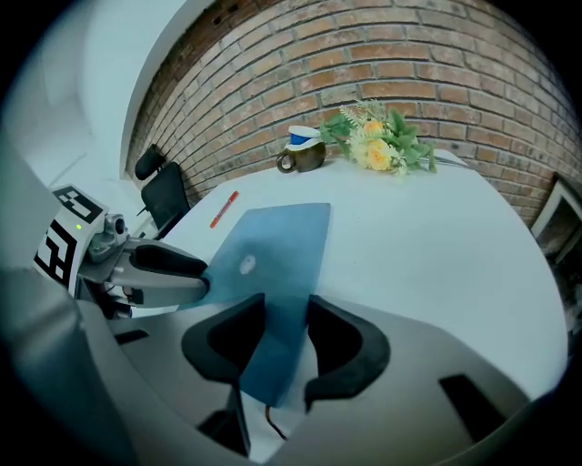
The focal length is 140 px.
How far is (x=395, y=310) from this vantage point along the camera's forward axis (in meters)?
0.079

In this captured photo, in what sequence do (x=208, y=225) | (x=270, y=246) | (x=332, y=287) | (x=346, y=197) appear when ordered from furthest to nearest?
(x=208, y=225) > (x=346, y=197) > (x=270, y=246) > (x=332, y=287)

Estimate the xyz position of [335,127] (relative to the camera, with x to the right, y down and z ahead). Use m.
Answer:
(0.100, -0.220, 0.249)

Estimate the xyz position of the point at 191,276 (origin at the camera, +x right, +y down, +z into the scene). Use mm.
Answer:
(-109, 52, 133)

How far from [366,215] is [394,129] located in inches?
6.55

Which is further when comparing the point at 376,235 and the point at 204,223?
the point at 204,223

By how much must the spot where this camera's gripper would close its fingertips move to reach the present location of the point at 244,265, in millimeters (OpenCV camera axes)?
(-40, -15, 34)

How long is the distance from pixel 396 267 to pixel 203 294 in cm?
18.9

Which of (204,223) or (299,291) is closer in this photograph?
(299,291)

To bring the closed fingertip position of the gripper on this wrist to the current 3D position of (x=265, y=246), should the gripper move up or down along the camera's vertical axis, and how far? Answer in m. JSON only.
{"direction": "up", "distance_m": 0.035}

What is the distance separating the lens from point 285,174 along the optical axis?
0.349 m

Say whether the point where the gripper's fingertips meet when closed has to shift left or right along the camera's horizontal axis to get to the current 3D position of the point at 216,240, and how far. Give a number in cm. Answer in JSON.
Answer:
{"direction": "left", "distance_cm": 12.2}

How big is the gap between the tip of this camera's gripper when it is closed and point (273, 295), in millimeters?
12

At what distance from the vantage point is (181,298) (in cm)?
11.2

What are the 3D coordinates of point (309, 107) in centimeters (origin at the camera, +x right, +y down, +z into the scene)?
(6.8, -39.0, 35.3)

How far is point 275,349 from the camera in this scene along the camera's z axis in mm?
89

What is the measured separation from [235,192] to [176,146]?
73.5 cm

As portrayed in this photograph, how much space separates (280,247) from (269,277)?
42 mm

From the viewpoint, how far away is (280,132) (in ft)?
1.453

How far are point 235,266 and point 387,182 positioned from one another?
0.251 metres

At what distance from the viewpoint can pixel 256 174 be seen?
0.446 metres

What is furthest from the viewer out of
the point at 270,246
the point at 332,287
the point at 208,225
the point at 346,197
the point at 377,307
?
the point at 208,225

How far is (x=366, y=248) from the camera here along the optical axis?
12.6 cm

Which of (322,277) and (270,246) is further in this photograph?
(270,246)

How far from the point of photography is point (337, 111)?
1.097 feet

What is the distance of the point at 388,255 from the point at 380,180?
0.147 meters

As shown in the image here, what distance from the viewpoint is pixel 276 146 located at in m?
0.489
